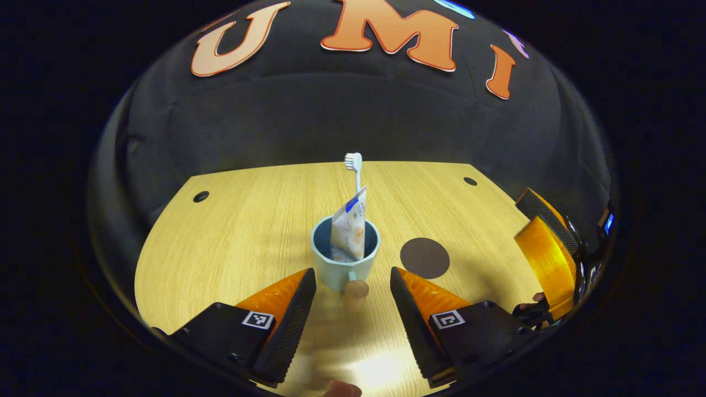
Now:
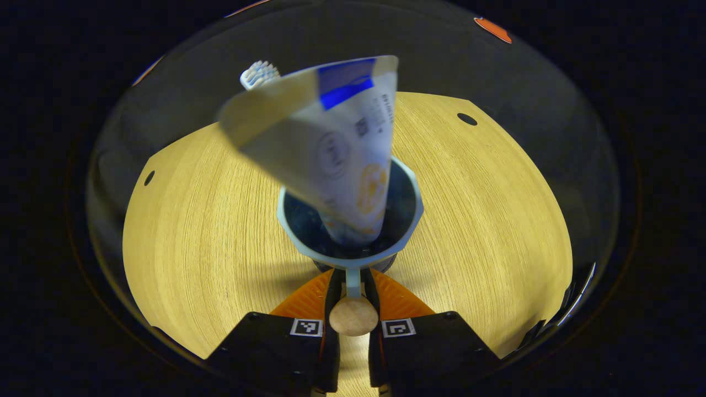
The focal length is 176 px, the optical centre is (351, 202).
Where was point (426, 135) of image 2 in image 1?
[438, 194]
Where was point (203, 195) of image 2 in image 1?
[218, 232]
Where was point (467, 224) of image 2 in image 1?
[482, 268]
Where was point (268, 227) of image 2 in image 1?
hidden
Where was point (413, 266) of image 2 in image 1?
hidden
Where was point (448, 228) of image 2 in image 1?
[467, 273]
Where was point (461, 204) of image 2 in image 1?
[475, 252]
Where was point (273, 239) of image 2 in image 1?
hidden
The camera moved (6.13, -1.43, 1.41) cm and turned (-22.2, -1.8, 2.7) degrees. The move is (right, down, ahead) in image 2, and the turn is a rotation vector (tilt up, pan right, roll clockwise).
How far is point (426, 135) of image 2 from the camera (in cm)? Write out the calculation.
Match in image 1: (438, 194)
Lens distortion: too large to triangulate
Depth by eye ≈ 36.3 cm
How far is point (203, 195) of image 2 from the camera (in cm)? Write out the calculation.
Match in image 1: (218, 232)
Lens distortion: too large to triangulate
Depth by eye ≈ 28.1 cm
